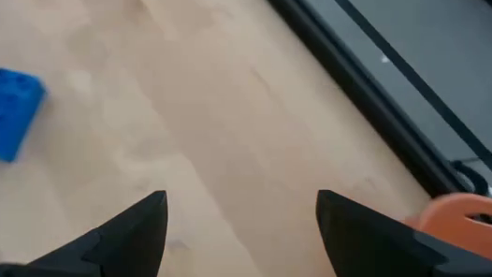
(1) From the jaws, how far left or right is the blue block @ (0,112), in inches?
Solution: 6.0 left
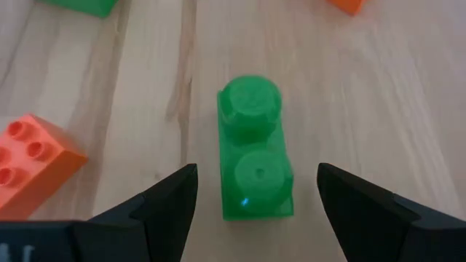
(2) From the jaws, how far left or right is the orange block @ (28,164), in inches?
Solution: 4.2 left
